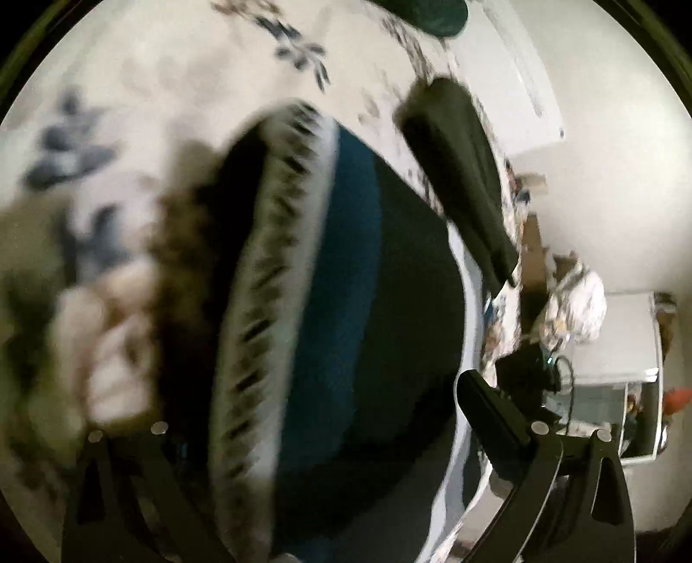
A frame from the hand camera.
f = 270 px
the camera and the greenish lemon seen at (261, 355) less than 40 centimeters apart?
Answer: not in this picture
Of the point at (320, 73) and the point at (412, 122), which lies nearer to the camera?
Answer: the point at (320, 73)
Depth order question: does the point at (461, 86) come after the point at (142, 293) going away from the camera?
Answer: yes
